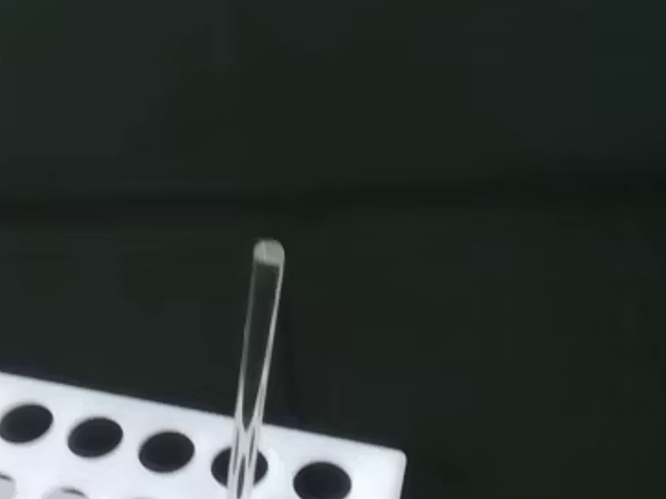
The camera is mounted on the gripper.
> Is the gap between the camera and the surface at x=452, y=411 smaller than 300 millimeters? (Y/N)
N
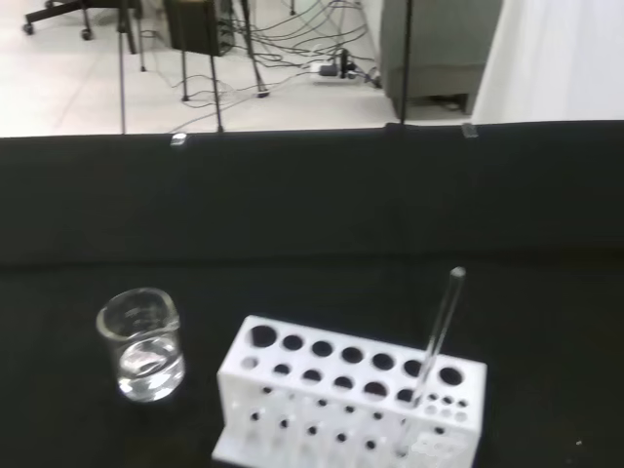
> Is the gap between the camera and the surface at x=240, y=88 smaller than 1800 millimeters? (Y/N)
N
